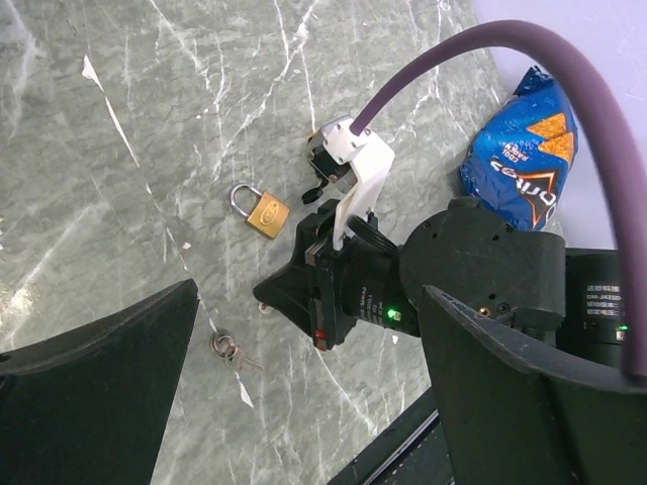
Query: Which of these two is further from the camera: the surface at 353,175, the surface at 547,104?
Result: surface at 547,104
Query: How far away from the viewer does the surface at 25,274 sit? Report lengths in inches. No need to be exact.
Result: 11
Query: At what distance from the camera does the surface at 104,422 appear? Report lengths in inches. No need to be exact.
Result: 3
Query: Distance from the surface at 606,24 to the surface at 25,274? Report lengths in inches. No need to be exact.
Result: 30
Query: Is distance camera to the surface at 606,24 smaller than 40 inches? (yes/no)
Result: yes
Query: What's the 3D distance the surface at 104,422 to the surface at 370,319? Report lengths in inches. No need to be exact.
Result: 8
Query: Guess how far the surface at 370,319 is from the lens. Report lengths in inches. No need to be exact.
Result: 11
